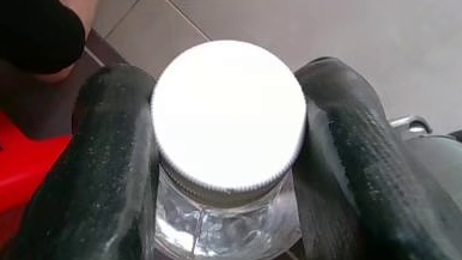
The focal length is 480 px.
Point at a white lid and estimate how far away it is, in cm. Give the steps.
Position in the image: (228, 102)
Edges: (229, 41), (229, 192)
Apparent span = 192 - 41 = 151 px
Actual span ≈ 2.7 cm
Distance from the camera = focal length × actual span / apparent span = 480 × 2.7 / 151 = 8.6 cm
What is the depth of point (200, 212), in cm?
9.4
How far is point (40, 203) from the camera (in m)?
0.06
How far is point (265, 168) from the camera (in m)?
0.08
